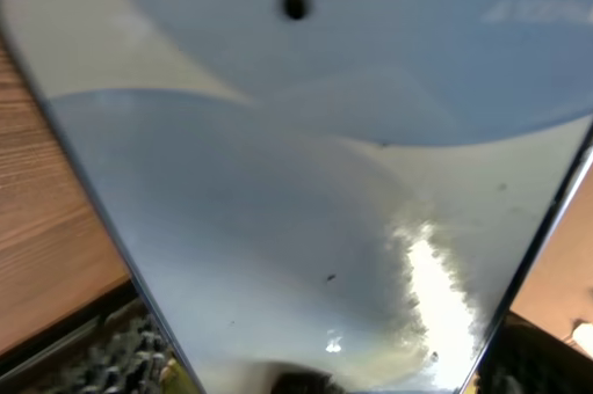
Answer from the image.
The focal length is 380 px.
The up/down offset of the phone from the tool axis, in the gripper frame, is 54 mm up.
